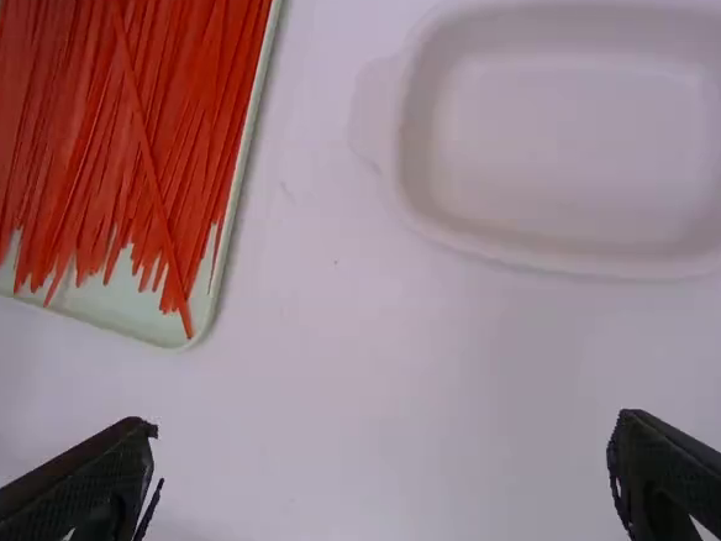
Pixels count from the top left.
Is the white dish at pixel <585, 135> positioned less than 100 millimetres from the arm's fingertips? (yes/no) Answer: No
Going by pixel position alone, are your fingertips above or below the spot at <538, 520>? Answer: Above
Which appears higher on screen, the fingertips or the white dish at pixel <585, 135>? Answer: The white dish at pixel <585, 135>
